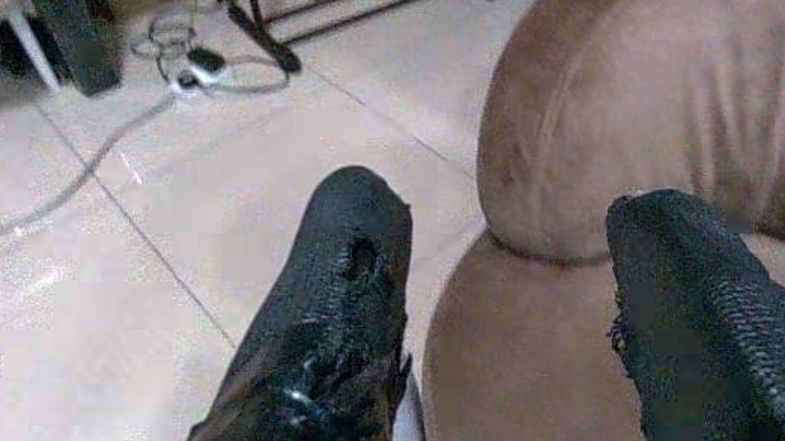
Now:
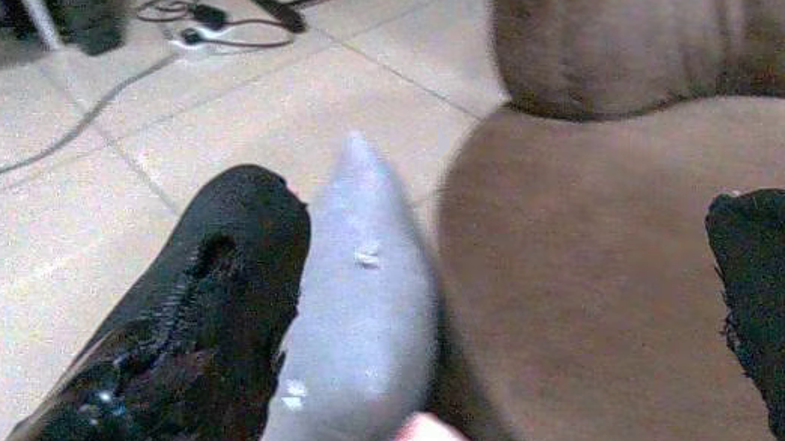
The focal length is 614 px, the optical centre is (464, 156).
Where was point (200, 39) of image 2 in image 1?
[197, 84]
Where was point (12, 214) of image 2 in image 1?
[19, 276]
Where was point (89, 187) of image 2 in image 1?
[92, 247]
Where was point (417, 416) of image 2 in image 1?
out of view
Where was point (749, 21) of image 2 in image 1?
[720, 176]
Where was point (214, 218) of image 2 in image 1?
on the gripper
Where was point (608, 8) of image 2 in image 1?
[587, 180]
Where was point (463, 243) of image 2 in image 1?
[449, 406]
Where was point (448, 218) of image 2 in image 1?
[436, 373]
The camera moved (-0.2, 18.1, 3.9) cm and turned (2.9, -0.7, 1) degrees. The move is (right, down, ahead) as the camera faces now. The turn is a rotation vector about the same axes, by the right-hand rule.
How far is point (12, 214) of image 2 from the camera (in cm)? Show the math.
In image 1: (19, 276)
Lens distortion: small
Corrected for the turn = (19, 276) rotated by (-2.9, 0.7, -1) degrees = (28, 315)
Parallax in y = 315 - 214 = 101 px
Pixels from centre = 315 - 156 = 159 px
Depth = (focal length * move down - pixels from centre * move ahead) / parallax = (614 * 18.1 - 159 * 3.9) / 101 = (11113.4 - 620.1) / 101 = 10493.3 / 101 = 103.9 cm
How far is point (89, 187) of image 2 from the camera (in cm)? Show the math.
In image 1: (92, 247)
Lens distortion: small
Corrected for the turn = (92, 247) rotated by (-2.9, 0.7, -1) degrees = (101, 285)
Parallax in y = 285 - 187 = 98 px
Pixels from centre = 285 - 156 = 129 px
Depth = (focal length * move down - pixels from centre * move ahead) / parallax = (614 * 18.1 - 129 * 3.9) / 98 = (11113.4 - 503.1) / 98 = 10610.3 / 98 = 108.3 cm
